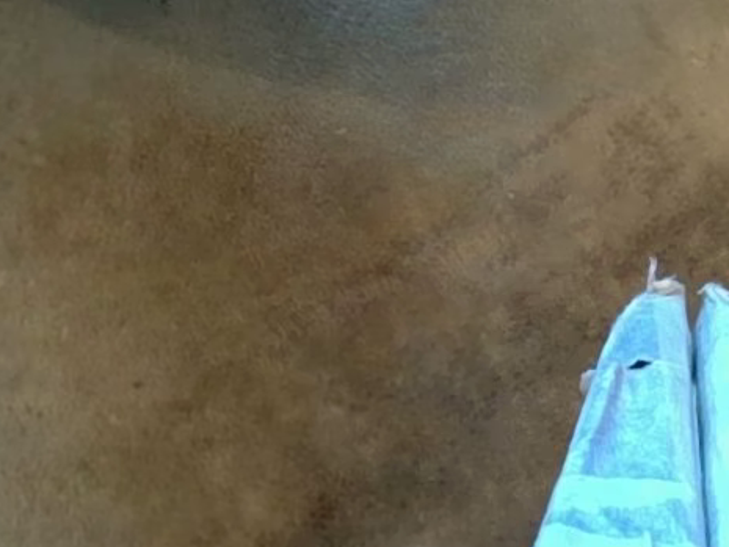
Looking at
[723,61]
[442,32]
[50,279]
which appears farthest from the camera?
[50,279]

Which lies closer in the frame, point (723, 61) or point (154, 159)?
point (723, 61)

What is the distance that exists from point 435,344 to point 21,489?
0.24 meters

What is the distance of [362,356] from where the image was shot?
1.854 ft

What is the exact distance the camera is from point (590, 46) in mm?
544

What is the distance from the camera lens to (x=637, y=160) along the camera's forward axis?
0.54 meters

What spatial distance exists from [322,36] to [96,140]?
0.14 meters

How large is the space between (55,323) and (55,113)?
0.11 meters

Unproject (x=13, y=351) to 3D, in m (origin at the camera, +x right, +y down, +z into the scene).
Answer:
(-0.186, 0.045, 0.608)

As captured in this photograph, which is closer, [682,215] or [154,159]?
[682,215]

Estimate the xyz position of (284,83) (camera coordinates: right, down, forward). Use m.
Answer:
(-0.038, -0.101, 0.580)

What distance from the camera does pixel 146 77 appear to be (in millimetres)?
597

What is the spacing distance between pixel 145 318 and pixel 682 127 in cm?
31.1

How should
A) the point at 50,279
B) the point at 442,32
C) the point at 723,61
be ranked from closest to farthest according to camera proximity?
the point at 723,61, the point at 442,32, the point at 50,279

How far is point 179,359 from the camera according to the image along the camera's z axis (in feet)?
1.93

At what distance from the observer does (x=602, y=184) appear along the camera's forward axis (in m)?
0.54

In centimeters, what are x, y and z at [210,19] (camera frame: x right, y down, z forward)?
(-7.7, -13.5, 59.0)

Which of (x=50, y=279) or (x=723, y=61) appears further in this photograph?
(x=50, y=279)

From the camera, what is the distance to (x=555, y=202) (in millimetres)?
545

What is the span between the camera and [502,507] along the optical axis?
545 millimetres

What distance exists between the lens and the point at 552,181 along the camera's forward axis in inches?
21.49

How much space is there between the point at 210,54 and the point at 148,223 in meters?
0.10

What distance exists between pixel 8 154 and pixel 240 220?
5.17 inches
